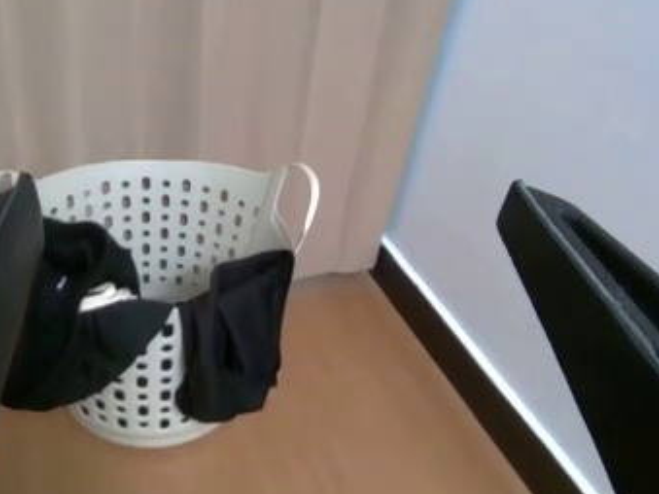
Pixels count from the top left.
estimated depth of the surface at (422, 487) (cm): 104.0
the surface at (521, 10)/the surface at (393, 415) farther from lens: surface at (393, 415)
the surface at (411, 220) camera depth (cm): 129.2
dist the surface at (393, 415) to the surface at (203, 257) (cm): 43.8
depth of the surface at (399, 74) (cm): 111.4
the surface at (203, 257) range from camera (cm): 114.7
